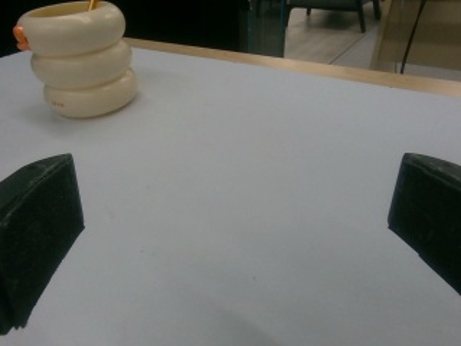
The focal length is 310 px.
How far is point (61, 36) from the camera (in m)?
0.27
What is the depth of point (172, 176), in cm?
24.2
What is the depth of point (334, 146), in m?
0.26
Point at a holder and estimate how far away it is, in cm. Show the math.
Position in the image: (81, 58)
Endpoints: (33, 69), (130, 49)
Apparent size = √((130 - 33)² + (69 - 49)²) = 99 px
Actual size ≈ 9.7 cm
Distance from the camera = focal length · actual size / apparent size = 310 · 9.7 / 99 = 30.4 cm
